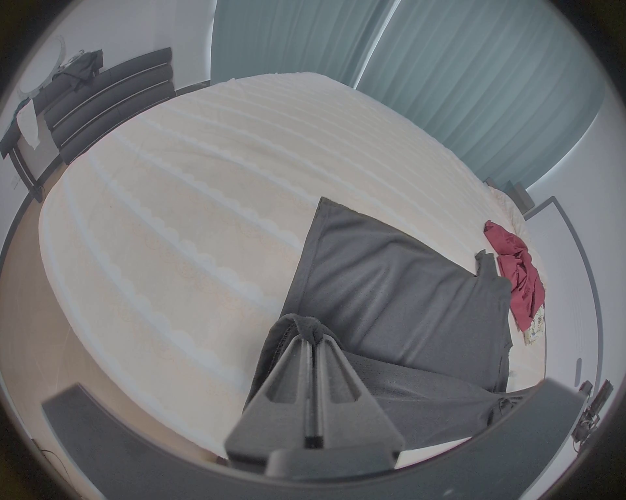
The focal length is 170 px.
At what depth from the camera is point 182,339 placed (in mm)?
123

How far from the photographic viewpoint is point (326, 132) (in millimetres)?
363

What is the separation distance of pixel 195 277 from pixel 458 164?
1.275 m

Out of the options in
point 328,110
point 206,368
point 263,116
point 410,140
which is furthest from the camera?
point 410,140

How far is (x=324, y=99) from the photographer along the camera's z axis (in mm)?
509

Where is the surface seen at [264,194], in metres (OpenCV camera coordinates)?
(-0.065, -0.076, 0.223)

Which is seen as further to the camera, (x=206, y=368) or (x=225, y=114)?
(x=225, y=114)

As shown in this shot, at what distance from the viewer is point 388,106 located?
1.031 m

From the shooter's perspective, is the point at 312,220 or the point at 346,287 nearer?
the point at 346,287

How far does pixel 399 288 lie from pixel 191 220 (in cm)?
27.8

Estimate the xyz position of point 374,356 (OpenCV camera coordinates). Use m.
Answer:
(0.069, 0.118, 0.161)

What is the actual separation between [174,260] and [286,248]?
127 millimetres

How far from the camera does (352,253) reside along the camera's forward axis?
21.5 centimetres

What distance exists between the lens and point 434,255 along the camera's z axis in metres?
0.264

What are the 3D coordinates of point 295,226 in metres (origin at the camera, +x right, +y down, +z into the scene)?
(-0.021, -0.029, 0.214)

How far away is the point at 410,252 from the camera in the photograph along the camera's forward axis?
9.66 inches

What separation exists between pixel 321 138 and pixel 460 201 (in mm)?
510

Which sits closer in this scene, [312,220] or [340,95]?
[312,220]

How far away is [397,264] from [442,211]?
0.280m

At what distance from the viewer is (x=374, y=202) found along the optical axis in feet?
0.930

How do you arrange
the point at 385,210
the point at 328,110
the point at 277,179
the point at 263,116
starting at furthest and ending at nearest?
the point at 328,110 → the point at 263,116 → the point at 385,210 → the point at 277,179

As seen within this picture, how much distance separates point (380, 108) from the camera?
72.7cm

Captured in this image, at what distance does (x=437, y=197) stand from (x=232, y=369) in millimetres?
558
